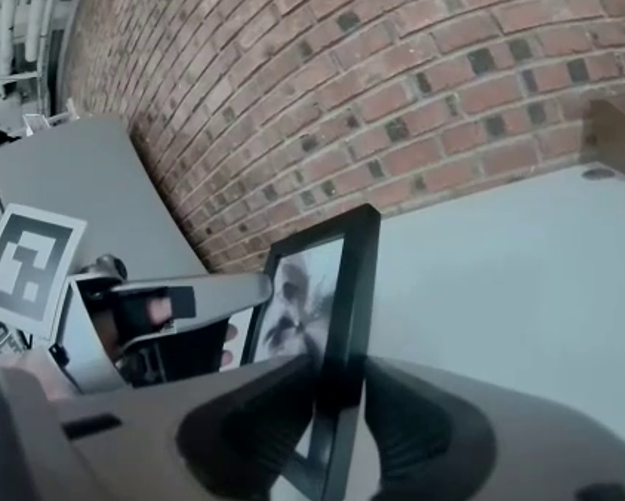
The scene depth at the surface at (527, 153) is 10.8 inches.
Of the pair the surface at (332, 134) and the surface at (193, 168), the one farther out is the surface at (193, 168).
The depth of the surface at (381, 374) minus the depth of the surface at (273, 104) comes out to -14.2 inches.
